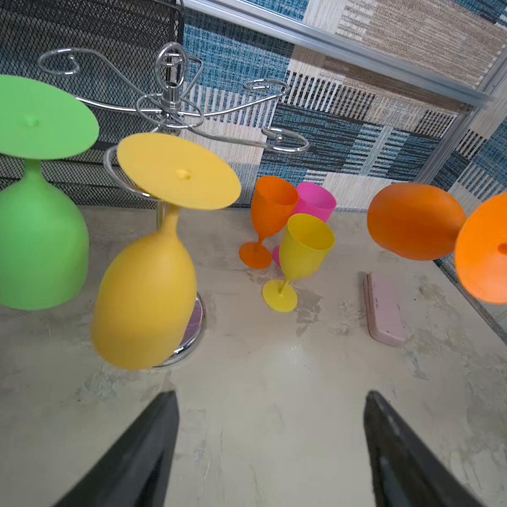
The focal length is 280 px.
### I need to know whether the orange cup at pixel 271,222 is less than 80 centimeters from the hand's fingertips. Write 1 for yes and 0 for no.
1

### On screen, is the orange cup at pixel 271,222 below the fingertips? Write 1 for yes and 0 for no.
0

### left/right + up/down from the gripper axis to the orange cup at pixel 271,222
right 0.1 centimeters, then down 11.2 centimeters

